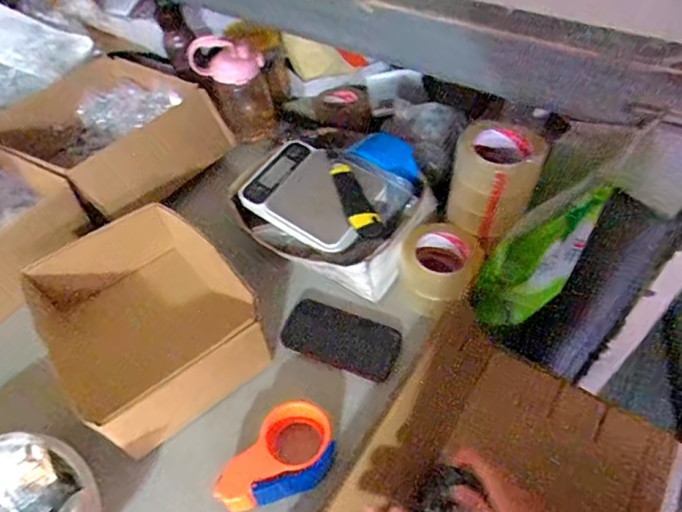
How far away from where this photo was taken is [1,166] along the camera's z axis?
0.834m

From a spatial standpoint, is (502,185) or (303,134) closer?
(502,185)

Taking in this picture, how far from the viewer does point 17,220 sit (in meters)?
0.764

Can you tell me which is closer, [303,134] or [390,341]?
[390,341]

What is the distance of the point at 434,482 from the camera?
1.701ft

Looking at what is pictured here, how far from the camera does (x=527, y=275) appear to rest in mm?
699

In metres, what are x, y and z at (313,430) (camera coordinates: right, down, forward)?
(-0.033, 0.204, 0.550)

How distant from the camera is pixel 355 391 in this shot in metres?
0.635

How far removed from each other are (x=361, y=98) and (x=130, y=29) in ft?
1.828

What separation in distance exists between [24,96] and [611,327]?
4.163 feet

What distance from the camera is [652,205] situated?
0.563 m

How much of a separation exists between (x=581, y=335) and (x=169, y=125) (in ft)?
2.742

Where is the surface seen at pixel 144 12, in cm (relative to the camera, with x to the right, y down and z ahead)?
(-46.4, -57.3, 110.6)

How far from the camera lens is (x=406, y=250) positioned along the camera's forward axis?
661 mm

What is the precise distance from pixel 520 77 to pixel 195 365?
552mm

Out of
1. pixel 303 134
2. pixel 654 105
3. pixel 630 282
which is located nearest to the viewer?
pixel 654 105

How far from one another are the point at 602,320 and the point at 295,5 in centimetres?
70.6

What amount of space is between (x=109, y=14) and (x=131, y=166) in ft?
1.926

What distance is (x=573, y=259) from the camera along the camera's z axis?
683mm

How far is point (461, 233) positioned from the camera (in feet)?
2.288

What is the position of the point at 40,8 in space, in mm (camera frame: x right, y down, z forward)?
(-727, -598, 1136)

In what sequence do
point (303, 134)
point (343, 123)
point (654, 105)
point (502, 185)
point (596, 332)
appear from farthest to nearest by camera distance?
point (343, 123)
point (303, 134)
point (596, 332)
point (502, 185)
point (654, 105)

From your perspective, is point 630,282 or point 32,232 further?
point 32,232
